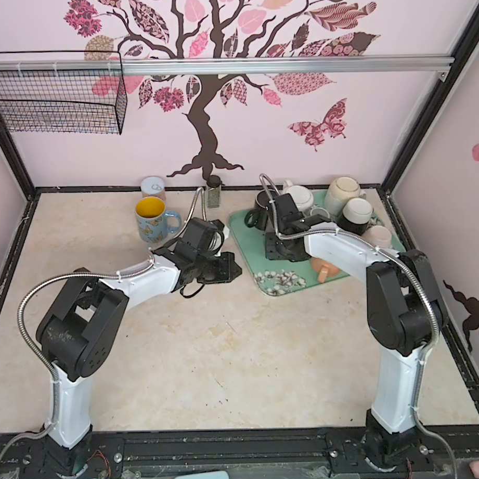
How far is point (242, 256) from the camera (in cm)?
105.4
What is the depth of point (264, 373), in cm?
86.4
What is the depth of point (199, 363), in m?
0.876
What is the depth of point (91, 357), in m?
0.512
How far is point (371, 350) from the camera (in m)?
0.900
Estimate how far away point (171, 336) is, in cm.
91.8
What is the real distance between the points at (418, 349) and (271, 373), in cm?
37.7
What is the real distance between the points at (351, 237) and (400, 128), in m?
0.692
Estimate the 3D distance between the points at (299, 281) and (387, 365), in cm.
42.0
